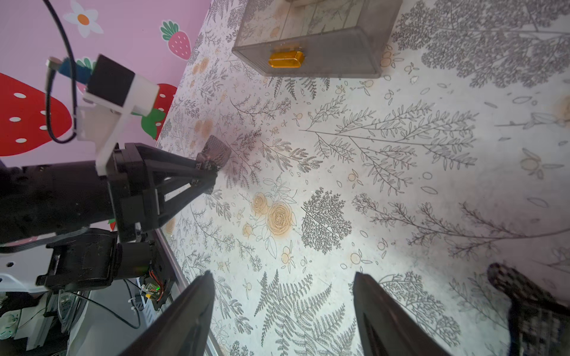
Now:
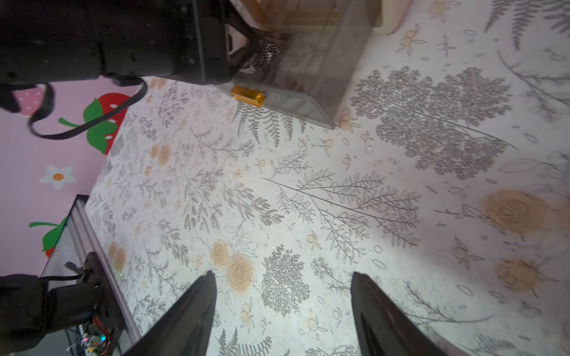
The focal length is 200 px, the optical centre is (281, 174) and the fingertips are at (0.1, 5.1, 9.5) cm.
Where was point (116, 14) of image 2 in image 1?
out of view
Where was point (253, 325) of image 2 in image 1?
[294, 265]
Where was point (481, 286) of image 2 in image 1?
[559, 195]
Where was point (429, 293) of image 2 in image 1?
[491, 211]
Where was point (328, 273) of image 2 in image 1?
[371, 207]
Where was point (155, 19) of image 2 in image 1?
out of view
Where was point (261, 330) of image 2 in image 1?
[301, 269]
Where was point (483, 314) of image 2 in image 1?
[563, 225]
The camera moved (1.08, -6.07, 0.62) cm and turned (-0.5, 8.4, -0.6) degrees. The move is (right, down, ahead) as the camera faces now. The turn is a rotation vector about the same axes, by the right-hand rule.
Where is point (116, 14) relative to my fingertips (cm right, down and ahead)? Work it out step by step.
Same point in image 1: out of view, so can't triangulate
Depth by eye ≈ 12.8 cm
Right of the camera ≈ -10.6 cm
Down from the camera ≈ -9.6 cm
Offset = (right, down, depth) − fingertips = (-10.6, -9.6, 12.8) − (0.1, 5.1, 9.5) = (-10.7, -14.7, 3.3) cm
Would the fingertips close on that exact spot? no
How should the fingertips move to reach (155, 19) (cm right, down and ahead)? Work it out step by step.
Same point in image 1: out of view, so can't triangulate
Depth by eye ≈ 14.4 cm
Right of the camera ≈ -9.1 cm
Down from the camera ≈ -10.5 cm
Offset = (right, down, depth) − fingertips = (-9.1, -10.5, 14.4) − (0.1, 5.1, 9.5) = (-9.2, -15.6, 4.9) cm
Would the fingertips close on that exact spot? no
